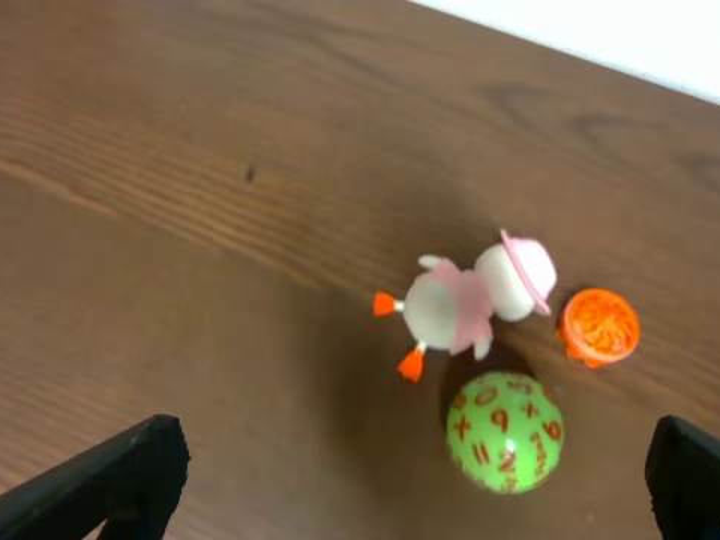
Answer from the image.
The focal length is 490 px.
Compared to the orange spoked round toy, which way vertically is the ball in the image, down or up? Down.
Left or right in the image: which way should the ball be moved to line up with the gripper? Left.
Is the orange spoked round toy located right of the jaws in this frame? Yes.
